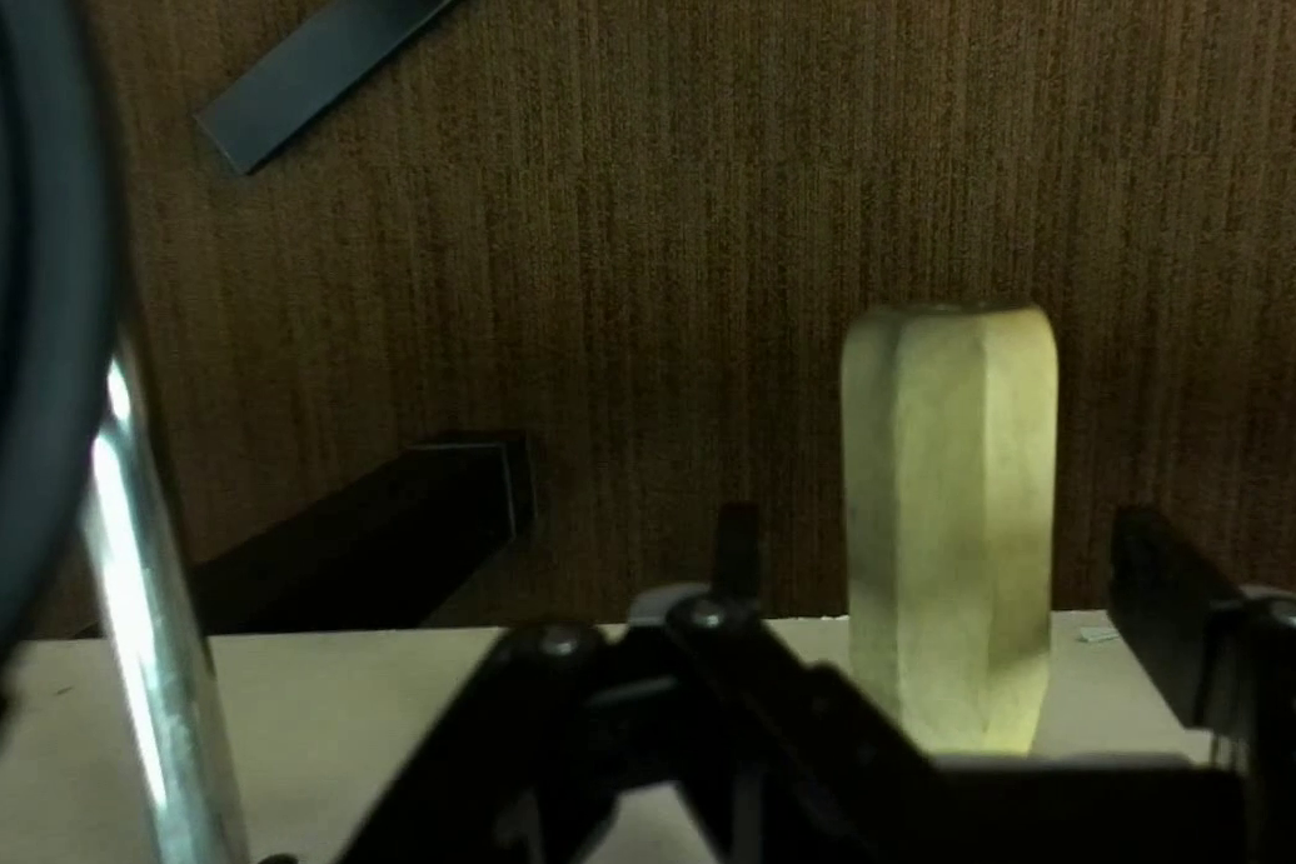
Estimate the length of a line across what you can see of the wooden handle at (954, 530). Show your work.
Actual size ≈ 3.2 cm
Opposite edges: (846, 530), (1052, 530)
Size in the image = 1052 - 846 = 206 px
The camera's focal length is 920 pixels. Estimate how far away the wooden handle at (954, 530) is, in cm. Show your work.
Distance from the camera = focal length × actual size / size in the image = 920 × 3.2 / 206 = 14.3 cm
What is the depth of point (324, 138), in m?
0.951
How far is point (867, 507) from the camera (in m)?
0.143
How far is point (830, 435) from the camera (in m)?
1.003
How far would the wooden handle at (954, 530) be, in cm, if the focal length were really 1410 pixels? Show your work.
Distance from the camera = focal length × actual size / size in the image = 1410 × 3.2 / 206 = 21.9 cm
